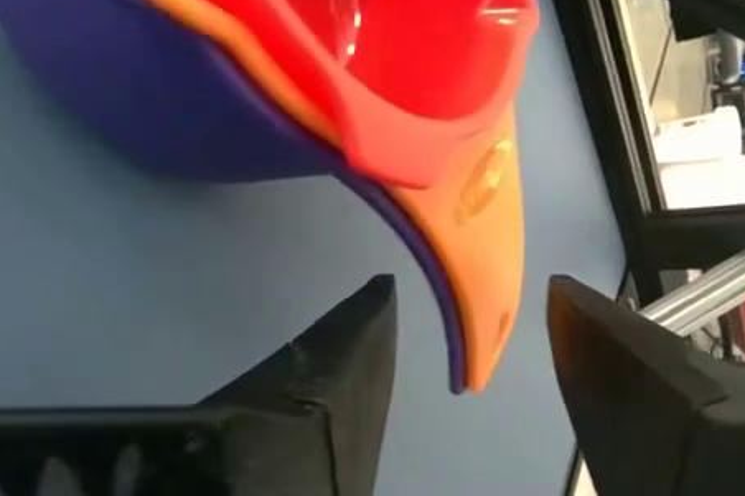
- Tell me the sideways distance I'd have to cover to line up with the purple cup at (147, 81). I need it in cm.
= left by 5.0
